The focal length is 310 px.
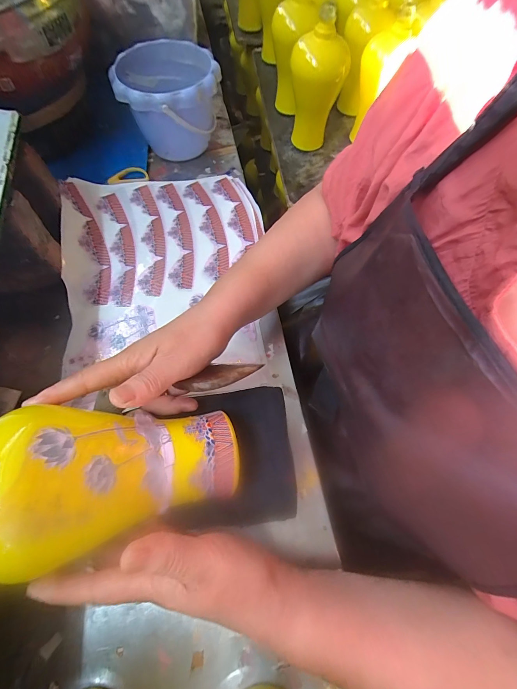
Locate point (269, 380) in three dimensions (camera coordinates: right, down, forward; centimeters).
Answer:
(1.4, 4.4, 37.7)

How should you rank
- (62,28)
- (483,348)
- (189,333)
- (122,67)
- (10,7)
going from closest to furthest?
(483,348) → (189,333) → (10,7) → (62,28) → (122,67)

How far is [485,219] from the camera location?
17.6 centimetres

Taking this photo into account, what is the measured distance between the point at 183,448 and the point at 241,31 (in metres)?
1.39

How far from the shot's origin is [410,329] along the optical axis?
0.643 ft

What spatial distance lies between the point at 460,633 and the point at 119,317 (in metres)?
0.44

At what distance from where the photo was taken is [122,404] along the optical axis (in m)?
0.22

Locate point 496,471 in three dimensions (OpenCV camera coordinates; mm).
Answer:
(137, 73, 177)

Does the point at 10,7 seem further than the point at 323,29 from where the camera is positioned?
No

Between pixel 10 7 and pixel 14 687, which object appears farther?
pixel 10 7

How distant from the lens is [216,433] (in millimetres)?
241

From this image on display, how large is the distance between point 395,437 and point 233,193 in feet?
1.46

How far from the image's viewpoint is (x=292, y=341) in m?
0.45

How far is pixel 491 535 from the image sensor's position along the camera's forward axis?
191 mm

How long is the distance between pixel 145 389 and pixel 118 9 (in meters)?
0.75

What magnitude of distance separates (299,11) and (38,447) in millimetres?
823

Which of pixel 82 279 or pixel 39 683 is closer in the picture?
pixel 39 683

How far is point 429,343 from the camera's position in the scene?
7.36 inches

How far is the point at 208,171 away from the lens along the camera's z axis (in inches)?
20.98

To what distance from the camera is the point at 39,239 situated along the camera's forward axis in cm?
36.8

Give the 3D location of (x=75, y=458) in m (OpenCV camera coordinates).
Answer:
(-0.110, 0.068, 0.185)

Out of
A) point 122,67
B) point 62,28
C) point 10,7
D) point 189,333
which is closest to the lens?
point 189,333

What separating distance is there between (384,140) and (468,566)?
0.30m
